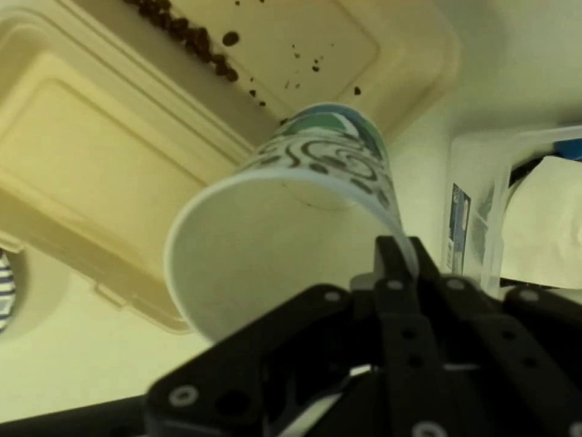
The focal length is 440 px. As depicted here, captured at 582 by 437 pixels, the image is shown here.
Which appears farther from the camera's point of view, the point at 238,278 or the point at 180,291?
the point at 238,278

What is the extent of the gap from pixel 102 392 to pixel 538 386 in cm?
41.7

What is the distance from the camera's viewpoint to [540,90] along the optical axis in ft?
1.227

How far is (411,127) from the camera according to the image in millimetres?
368

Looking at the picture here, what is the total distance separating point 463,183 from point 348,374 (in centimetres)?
27.6

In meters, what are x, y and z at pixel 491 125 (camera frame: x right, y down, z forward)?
(0.175, -0.081, 0.379)

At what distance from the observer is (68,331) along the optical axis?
38.5 centimetres

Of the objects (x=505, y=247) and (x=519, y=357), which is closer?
(x=519, y=357)

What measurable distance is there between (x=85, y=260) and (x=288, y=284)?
0.204 meters

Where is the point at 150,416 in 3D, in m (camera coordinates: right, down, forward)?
(-0.025, 0.035, 0.080)

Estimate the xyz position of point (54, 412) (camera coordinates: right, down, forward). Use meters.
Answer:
(-0.211, 0.174, 0.411)

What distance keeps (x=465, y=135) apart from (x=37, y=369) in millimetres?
418

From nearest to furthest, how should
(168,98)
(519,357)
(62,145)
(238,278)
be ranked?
1. (519,357)
2. (238,278)
3. (168,98)
4. (62,145)

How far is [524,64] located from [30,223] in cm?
40.6

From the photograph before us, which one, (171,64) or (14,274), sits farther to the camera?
(14,274)

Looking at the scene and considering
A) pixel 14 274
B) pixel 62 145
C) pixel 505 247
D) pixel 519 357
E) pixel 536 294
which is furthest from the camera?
pixel 505 247

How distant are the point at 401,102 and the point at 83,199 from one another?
0.803 ft

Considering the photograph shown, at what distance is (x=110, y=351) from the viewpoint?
39.8cm

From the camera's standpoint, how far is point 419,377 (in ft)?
0.267

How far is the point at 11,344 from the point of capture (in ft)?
1.250

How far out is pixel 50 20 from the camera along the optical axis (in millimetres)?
279

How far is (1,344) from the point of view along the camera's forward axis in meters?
0.380

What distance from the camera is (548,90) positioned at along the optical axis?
37.5 centimetres
